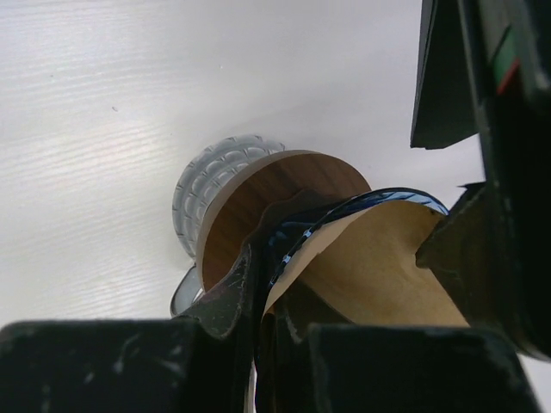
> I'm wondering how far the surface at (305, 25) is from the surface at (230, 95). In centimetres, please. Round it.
8 cm
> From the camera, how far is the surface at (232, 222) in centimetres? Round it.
15 cm
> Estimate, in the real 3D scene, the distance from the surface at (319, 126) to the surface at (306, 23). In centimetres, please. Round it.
8 cm
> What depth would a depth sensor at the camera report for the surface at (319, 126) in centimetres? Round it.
28 cm
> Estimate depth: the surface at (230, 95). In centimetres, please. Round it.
25 cm
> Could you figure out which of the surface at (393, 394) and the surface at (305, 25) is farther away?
the surface at (305, 25)
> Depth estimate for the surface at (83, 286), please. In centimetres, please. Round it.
25 cm
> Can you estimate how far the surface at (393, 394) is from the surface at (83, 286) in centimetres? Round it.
28 cm
